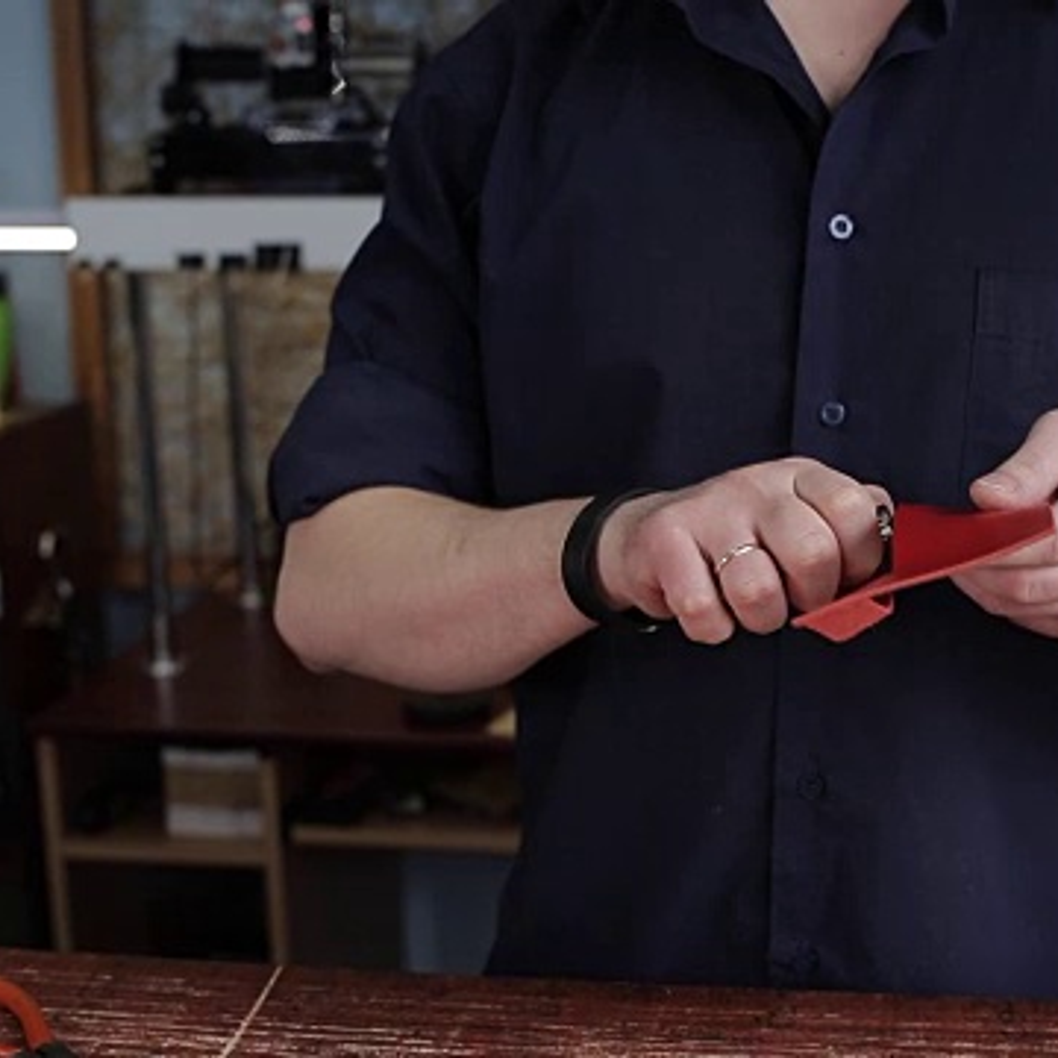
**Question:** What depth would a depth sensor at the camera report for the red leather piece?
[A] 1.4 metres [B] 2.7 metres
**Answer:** [A] 1.4 metres

